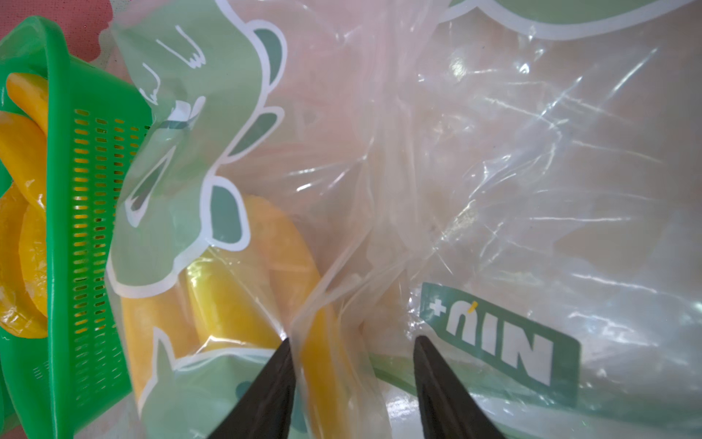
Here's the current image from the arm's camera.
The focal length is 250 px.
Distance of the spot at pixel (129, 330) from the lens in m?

0.119

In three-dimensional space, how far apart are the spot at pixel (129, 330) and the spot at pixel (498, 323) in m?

0.187

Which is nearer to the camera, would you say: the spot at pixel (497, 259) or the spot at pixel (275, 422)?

spot at pixel (275, 422)

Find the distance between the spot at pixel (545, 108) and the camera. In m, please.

0.117

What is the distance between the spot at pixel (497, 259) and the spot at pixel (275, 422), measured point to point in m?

0.121

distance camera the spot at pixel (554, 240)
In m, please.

0.118

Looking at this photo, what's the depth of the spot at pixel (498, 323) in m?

0.131

